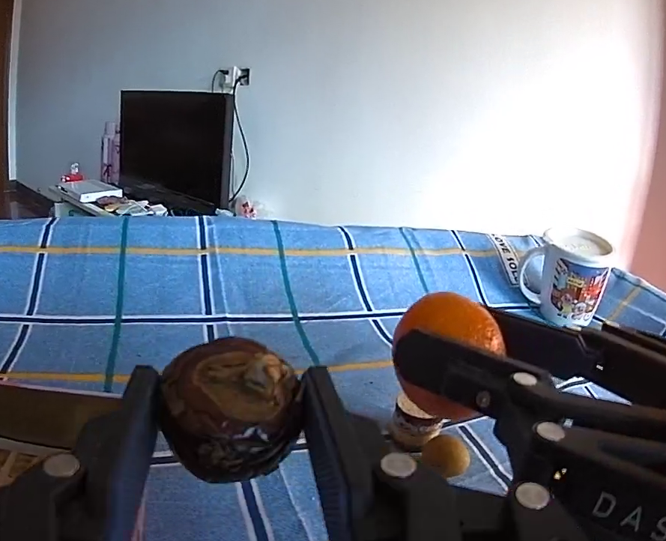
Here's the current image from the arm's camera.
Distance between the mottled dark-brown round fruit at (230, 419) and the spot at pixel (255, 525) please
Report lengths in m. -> 0.134 m
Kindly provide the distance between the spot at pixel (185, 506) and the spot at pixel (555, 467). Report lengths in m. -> 0.183 m
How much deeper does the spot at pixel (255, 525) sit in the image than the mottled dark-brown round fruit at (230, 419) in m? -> 0.098 m
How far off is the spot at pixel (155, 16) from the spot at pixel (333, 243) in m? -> 2.086 m
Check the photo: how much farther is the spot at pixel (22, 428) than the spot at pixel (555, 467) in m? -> 0.110 m
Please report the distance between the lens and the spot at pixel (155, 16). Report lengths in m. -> 1.925 m
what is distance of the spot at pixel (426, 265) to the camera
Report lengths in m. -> 0.513 m
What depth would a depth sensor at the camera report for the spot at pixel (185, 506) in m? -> 0.199 m
